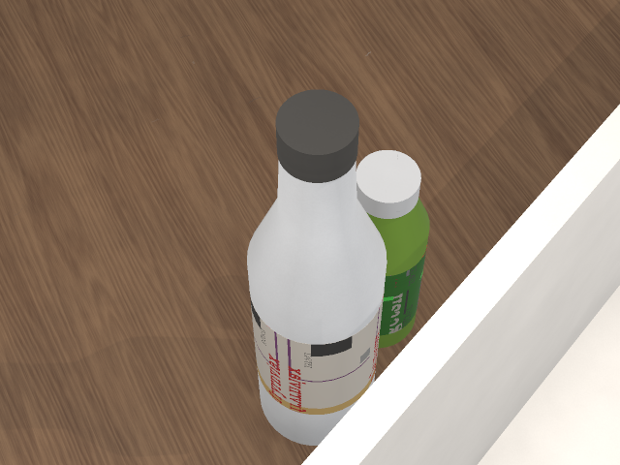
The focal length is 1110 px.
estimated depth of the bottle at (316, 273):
17.5 inches
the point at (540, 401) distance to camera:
23.1 inches
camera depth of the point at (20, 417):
23.0 inches
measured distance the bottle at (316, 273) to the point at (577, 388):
8.3 inches
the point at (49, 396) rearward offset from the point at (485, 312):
8.8 inches
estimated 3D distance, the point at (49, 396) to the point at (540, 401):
10.2 inches
